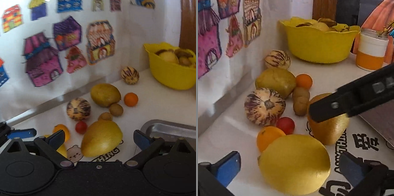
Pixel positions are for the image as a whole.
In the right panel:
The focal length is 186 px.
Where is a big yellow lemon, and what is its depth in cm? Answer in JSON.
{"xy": [296, 161], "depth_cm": 14.4}
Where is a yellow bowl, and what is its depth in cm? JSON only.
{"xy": [318, 43], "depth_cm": 40.6}
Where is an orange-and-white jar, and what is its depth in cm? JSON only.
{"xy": [372, 52], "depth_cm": 43.1}
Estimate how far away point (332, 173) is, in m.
0.188
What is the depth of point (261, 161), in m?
0.157
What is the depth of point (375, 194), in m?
0.068
